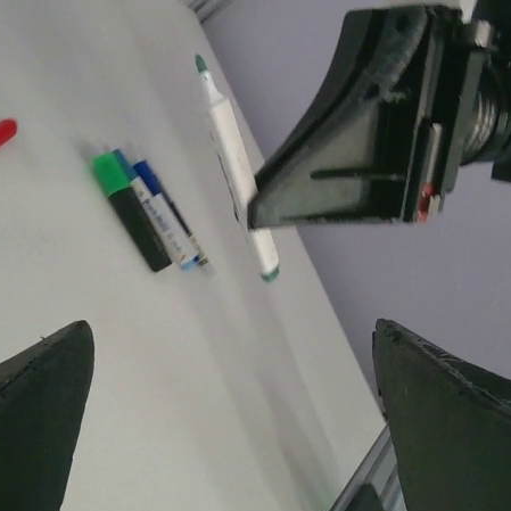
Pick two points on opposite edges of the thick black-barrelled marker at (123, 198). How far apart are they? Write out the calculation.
Real size ≈ 10.3 cm
Edges: (100, 156), (163, 268)
Size in the image = √((163 - 100)² + (268 - 156)²) = 129 px
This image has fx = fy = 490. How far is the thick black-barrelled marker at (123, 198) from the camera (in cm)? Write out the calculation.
Distance = focal length · real size / size in the image = 490 · 10.3 / 129 = 39.1 cm
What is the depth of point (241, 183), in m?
0.220
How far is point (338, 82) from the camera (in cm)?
24.3
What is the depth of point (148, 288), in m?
0.393
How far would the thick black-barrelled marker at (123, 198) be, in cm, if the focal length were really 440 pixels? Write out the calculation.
Distance = focal length · real size / size in the image = 440 · 10.3 / 129 = 35.1 cm
